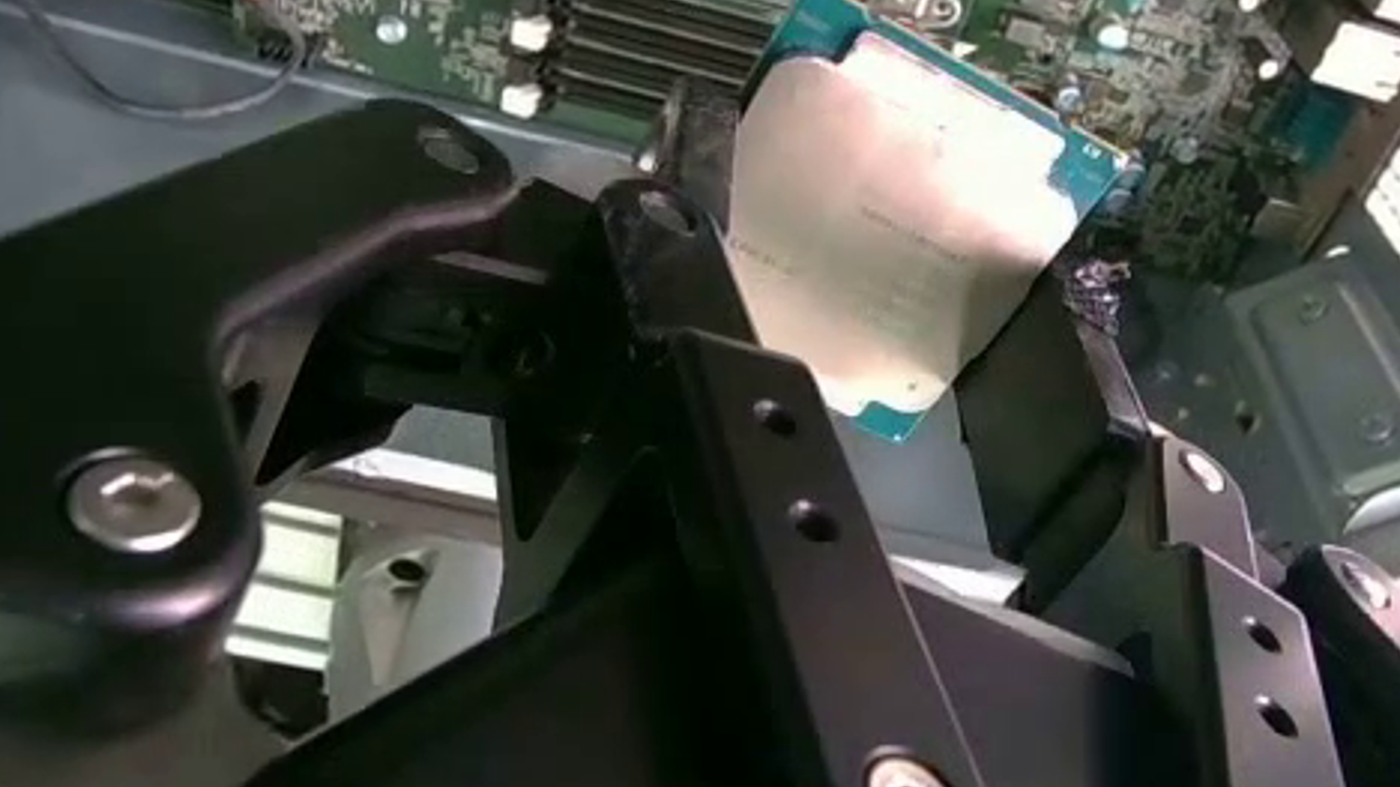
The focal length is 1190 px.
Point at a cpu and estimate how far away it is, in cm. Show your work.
Position in the image: (886, 219)
Endpoints: (732, 137), (1016, 304)
Apparent span = √((1016 - 732)² + (304 - 137)²) = 329 px
Physical span ≈ 4.0 cm
Depth = focal length × physical span / apparent span = 1190 × 4.0 / 329 = 14.5 cm
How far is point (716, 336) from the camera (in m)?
0.097
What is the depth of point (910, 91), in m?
0.137
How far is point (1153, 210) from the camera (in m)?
0.358
